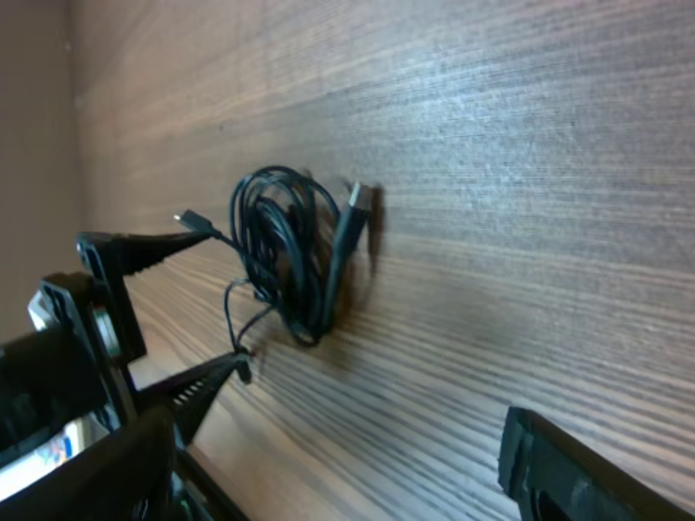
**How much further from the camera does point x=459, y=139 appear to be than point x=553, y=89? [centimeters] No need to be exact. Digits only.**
3

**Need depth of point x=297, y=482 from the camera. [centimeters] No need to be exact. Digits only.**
35

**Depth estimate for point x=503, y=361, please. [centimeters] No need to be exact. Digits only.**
20

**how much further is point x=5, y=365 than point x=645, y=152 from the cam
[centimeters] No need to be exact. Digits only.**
8

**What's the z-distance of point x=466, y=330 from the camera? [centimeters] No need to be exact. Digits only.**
22

